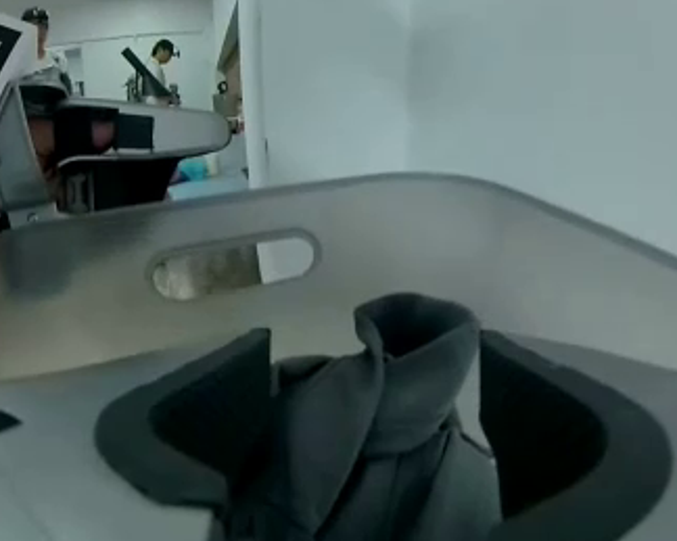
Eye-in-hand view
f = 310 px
Give me the range from the camera to point (304, 147).
(A) 0.331 m
(B) 0.636 m
(C) 2.352 m
(D) 1.223 m
(A)
Need depth of point (437, 9) from the camera.
(A) 0.267 m
(B) 0.470 m
(C) 0.829 m
(A)
depth check: point (483, 166) beyond point (550, 11)?
(A) Yes
(B) No
(A)
What's the camera depth reading for point (529, 84)?
(A) 0.417 m
(B) 0.212 m
(B)
Quick one: point (289, 51) nearer the lens than point (358, 130)?
(A) No
(B) Yes
(B)
How far off is point (358, 130) from point (437, 9)?
(A) 0.085 m
(B) 0.175 m
(C) 0.020 m
(D) 0.041 m
(B)
